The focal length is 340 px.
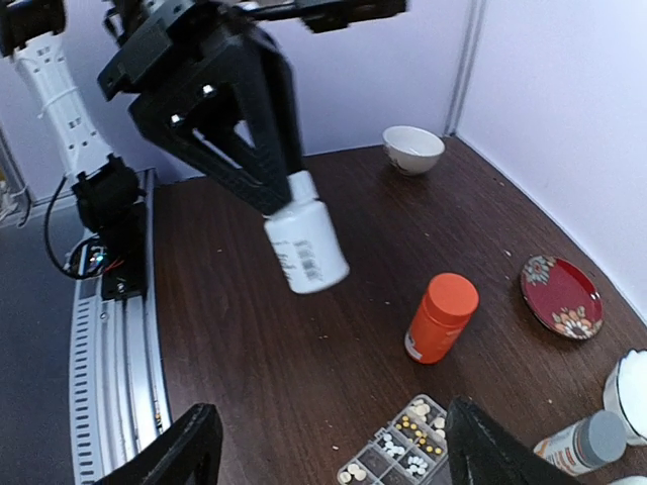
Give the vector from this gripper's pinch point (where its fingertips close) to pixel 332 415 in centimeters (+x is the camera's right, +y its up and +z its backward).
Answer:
(0.2, -12.8, -23.2)

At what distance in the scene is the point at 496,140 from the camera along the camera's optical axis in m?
0.71

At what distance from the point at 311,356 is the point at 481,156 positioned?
0.62 metres

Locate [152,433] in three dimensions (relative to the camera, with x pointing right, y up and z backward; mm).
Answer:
(-185, -204, -288)

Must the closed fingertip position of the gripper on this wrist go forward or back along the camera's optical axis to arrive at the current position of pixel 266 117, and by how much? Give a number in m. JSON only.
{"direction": "forward", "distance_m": 0.043}

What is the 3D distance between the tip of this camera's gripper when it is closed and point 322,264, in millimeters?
85

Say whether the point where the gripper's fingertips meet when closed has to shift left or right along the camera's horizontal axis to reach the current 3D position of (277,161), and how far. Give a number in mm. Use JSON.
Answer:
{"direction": "left", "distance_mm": 24}

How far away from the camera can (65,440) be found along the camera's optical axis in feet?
0.84

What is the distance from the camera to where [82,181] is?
33.6 centimetres

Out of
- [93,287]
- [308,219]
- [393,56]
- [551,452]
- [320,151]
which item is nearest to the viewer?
[308,219]

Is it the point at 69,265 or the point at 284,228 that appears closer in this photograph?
the point at 284,228

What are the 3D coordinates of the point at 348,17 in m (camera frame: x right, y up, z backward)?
(0.010, 0.107, -0.141)

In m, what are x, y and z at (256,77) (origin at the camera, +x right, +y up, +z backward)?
(-0.029, 0.066, -0.126)

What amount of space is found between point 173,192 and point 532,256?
25.05 inches

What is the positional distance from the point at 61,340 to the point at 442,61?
2.958ft

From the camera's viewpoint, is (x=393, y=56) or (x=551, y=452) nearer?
(x=551, y=452)

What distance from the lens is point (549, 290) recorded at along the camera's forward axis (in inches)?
17.55

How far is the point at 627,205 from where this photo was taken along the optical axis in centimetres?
44.0

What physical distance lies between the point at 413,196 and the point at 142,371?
50.7 centimetres

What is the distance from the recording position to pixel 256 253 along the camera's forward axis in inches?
18.91

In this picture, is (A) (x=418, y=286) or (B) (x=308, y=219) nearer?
(B) (x=308, y=219)

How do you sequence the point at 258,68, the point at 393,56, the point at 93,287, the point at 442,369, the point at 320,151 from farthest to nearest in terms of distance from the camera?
1. the point at 320,151
2. the point at 393,56
3. the point at 93,287
4. the point at 442,369
5. the point at 258,68

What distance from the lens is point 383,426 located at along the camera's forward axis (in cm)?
31.8

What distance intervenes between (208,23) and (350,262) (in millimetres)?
388

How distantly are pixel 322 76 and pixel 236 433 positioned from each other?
24.54 inches

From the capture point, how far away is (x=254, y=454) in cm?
28.9

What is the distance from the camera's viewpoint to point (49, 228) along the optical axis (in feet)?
1.58
